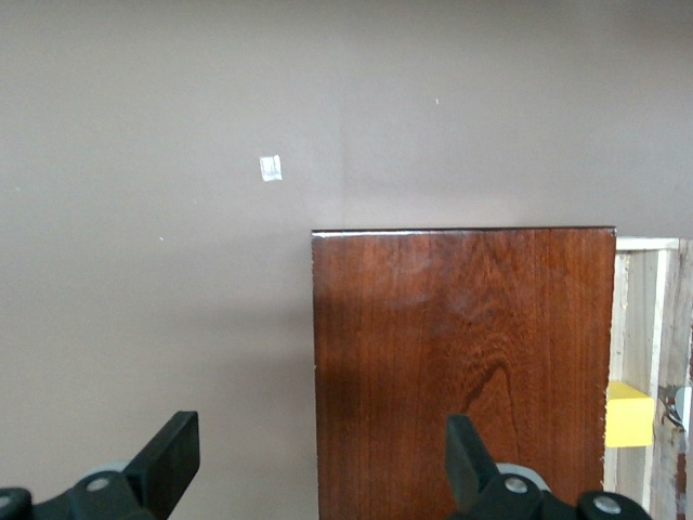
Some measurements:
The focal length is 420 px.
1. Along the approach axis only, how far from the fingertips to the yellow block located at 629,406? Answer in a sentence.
Depth-wise, along the approach, the yellow block located at 629,406 lies in front of the fingers by 24.0cm.
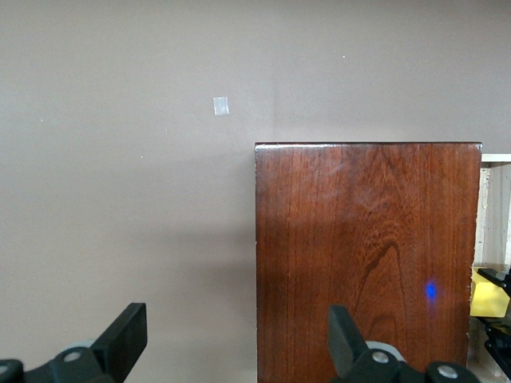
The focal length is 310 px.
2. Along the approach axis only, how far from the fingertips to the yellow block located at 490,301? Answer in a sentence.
Depth-wise, along the approach, the yellow block located at 490,301 lies in front of the fingers by 23.7cm.
